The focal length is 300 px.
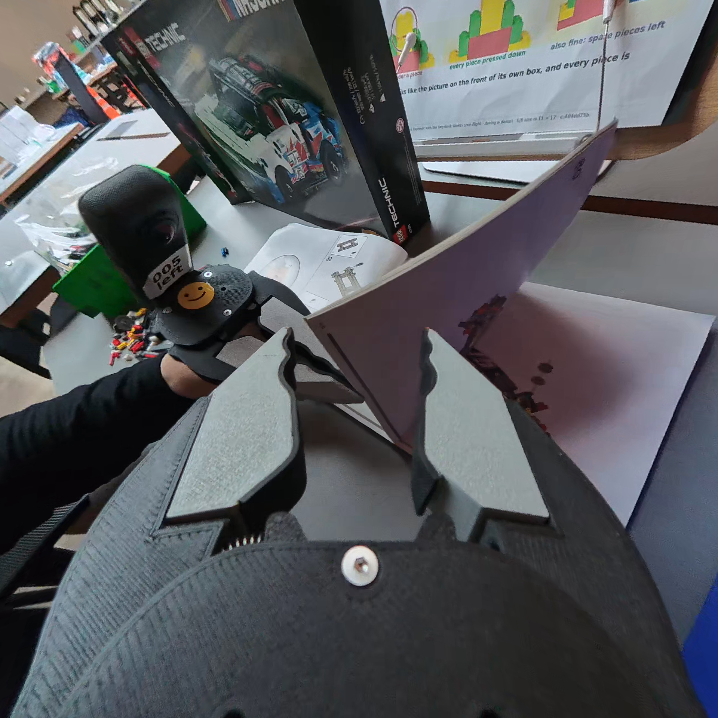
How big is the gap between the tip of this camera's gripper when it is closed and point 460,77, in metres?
0.300

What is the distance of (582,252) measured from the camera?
0.913 ft

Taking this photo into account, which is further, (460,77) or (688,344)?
(460,77)

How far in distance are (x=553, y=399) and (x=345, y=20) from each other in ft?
1.028

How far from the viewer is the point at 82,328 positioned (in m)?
0.635

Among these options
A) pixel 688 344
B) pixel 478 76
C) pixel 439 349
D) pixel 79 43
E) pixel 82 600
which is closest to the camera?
pixel 82 600

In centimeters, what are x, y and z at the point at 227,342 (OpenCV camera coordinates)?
(-9.0, -1.1, 20.7)

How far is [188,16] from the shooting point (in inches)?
10.96

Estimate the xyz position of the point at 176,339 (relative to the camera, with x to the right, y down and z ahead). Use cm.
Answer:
(-12.3, -1.3, 20.3)

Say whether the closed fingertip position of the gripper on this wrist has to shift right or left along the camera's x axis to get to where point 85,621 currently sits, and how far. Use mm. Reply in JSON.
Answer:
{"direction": "left", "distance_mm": 42}

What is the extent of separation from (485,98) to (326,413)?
0.333 meters

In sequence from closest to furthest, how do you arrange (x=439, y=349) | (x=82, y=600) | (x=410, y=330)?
(x=82, y=600) → (x=439, y=349) → (x=410, y=330)

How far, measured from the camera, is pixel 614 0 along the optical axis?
205 mm

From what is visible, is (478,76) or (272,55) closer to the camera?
(272,55)

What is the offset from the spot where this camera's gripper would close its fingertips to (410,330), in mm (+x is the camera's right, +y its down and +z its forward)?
(30, -2, 19)

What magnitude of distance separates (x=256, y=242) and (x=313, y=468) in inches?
15.87

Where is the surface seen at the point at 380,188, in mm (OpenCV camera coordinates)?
(22, -171, 302)

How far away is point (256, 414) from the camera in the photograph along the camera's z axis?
8.5 cm

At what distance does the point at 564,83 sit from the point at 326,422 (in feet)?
1.153

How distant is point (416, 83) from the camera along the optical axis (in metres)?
0.309

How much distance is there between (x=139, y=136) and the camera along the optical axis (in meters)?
0.954

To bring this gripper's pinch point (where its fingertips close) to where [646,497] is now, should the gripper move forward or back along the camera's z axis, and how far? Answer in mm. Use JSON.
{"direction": "forward", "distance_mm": 35}

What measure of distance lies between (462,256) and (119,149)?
1.309 m

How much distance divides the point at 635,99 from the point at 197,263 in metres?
0.613

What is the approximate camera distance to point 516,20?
244mm

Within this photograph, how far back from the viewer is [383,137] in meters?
0.276

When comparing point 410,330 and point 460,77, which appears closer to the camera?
point 410,330
